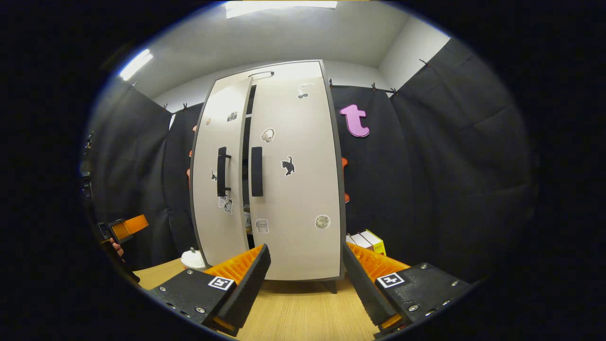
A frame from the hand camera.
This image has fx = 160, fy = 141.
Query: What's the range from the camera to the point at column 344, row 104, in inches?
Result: Maybe 39 in.
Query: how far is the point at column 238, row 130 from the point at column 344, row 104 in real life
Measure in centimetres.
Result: 85 cm
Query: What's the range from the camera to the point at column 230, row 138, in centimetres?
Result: 47 cm from the camera.
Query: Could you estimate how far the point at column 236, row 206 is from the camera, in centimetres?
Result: Close to 43 cm.
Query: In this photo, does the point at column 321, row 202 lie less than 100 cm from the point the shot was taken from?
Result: yes
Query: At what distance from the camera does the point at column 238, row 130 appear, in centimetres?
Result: It's 48 cm away.
